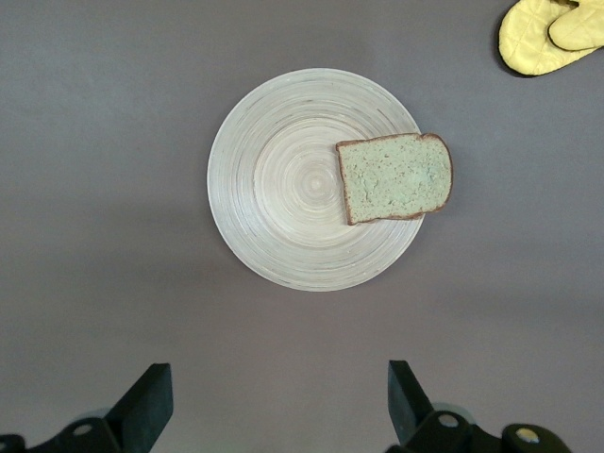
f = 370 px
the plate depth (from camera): 52.7 cm
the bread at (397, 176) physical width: 13.9 cm
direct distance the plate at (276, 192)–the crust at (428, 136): 21.8 cm
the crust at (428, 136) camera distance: 45.5 cm
